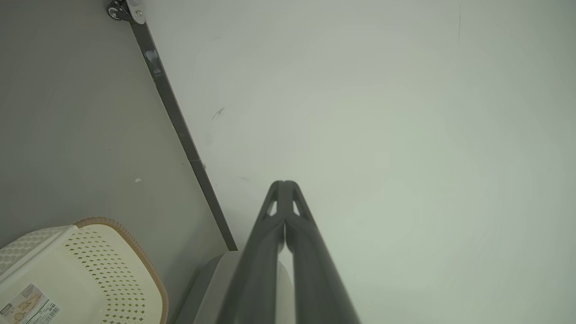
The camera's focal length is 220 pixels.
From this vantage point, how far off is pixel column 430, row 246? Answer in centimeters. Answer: 89 centimeters
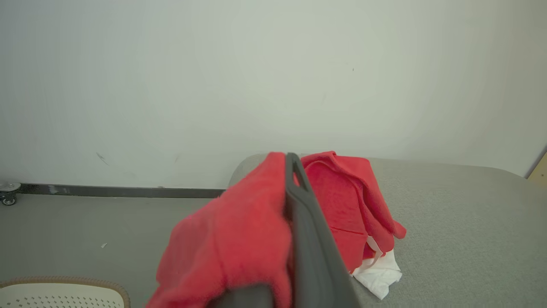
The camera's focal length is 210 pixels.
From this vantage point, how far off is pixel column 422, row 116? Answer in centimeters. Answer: 85 centimeters
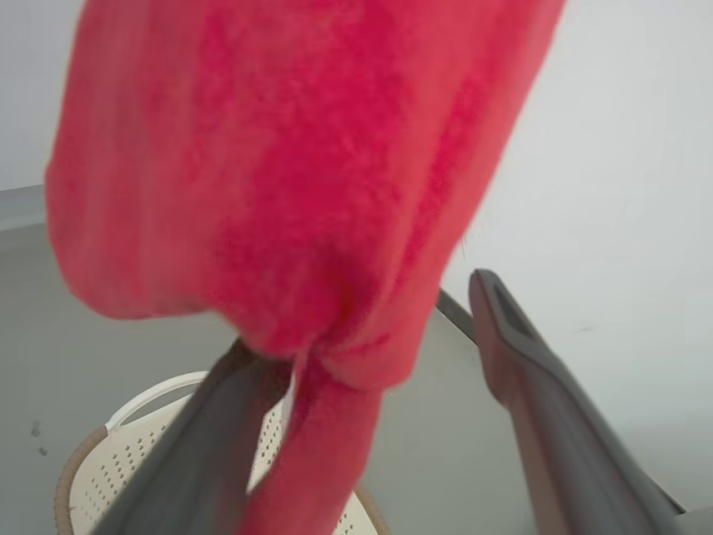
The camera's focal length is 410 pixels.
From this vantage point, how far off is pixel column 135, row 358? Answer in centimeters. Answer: 61 centimeters
